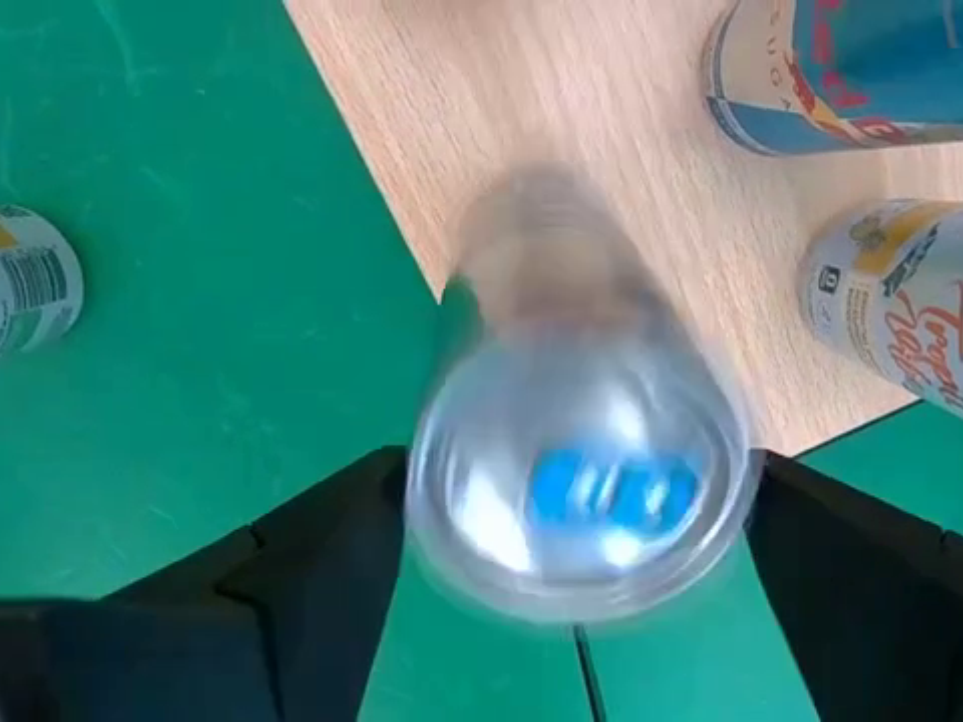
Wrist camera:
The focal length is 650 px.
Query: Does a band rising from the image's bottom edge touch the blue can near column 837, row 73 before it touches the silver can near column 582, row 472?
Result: no
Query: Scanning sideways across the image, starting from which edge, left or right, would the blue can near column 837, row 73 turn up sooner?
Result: right
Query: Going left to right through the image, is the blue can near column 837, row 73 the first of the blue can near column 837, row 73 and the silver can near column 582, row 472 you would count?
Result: no
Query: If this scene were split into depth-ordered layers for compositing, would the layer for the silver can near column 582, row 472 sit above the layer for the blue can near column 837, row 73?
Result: yes
